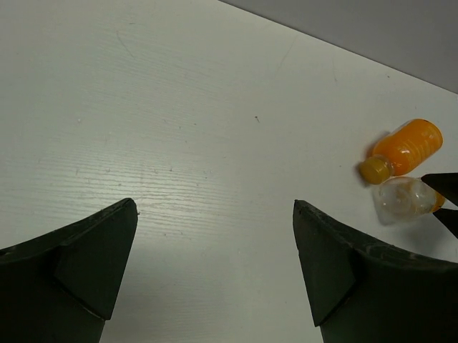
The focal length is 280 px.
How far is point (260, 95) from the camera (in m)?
0.393
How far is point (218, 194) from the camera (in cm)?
34.2
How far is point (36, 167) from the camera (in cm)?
27.6
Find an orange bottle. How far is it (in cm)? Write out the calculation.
Pixel: (417, 139)
Edge pixels: (363, 177), (436, 127)
Size in the image = √((436 - 363)² + (177 - 127)²) = 88 px
Physical size ≈ 12.9 cm
Distance = focal length × physical size / size in the image = 280 × 12.9 / 88 = 41.0 cm
